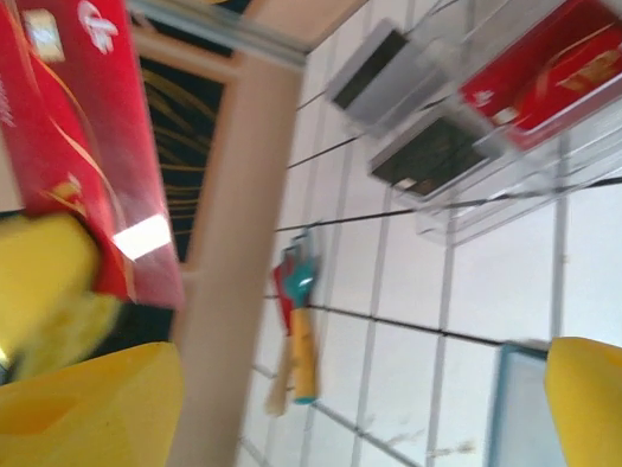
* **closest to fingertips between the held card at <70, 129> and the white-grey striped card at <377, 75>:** The held card
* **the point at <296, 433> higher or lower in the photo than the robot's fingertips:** Lower
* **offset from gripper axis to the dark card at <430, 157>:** Right: 0.051 m, down: 0.049 m
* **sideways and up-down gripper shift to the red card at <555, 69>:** Right: 0.104 m, up: 0.021 m
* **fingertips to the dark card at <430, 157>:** 0.241 m
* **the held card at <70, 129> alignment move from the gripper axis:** Left: 0.076 m, up: 0.033 m
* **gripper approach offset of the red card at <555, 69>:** 0.182 m
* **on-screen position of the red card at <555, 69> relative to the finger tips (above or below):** Above
